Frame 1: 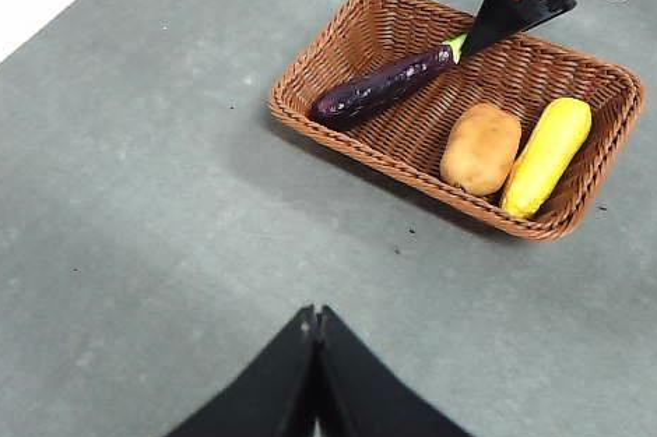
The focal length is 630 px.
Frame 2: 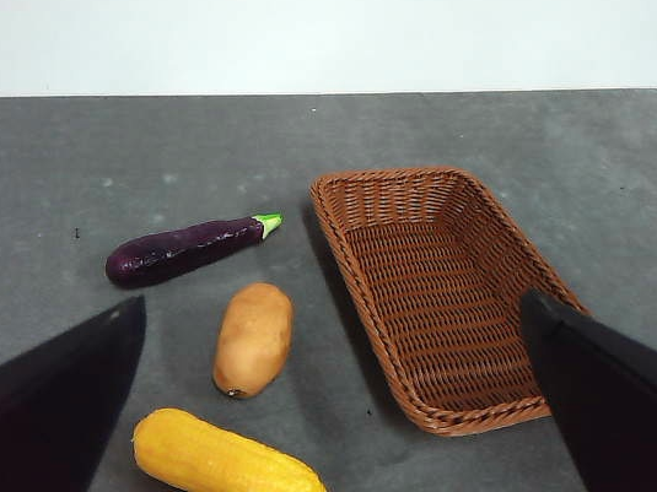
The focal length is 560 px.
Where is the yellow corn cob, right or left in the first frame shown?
Right.

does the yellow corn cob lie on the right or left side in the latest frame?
Left.

